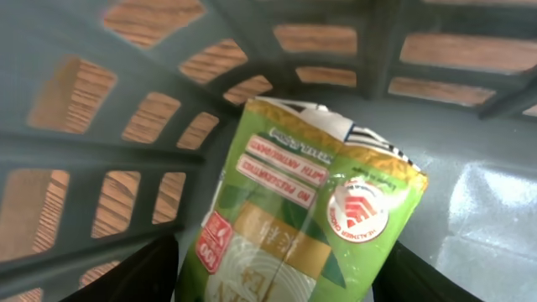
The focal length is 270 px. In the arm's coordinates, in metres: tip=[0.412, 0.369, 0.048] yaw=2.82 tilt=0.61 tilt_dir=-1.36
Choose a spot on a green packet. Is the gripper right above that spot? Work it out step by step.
Green packet: at (310, 209)
Going straight down, the gripper lands at: (267, 248)
Gap right in the image: about 0.020 m
Gap up in the image: about 0.018 m
Image right, in the arm's axes = (cos(yaw), sin(yaw)) = (cos(2.82), sin(2.82)) = (-0.949, 0.316)
Image up, in the arm's axes = (-sin(yaw), cos(yaw)) = (-0.316, -0.949)
Move = gap right * image right + gap up * image up = 0.020 * (-0.949, 0.316) + 0.018 * (-0.316, -0.949) = (-0.025, -0.011) m
Goal = tip + move = (0.412, 0.369) + (-0.025, -0.011) = (0.387, 0.358) m
Distance to move = sqrt((-0.025)^2 + (-0.011)^2) = 0.027 m
Lined up (within 0.02 m)? 0.027 >= 0.02, so no
